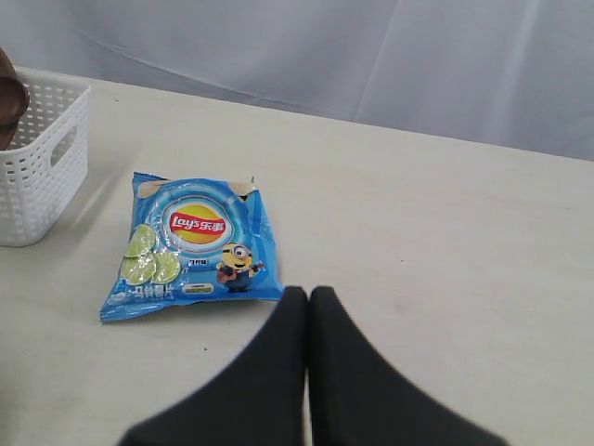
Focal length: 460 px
camera range to the spot at pixel (63, 375) = 29.4 centimetres
the spot at pixel (29, 282) z-depth = 35.4 centimetres
depth order the spot at pixel (530, 137) vs the blue chip bag - farther = the spot at pixel (530, 137)
white basket position in the image = (38, 167)
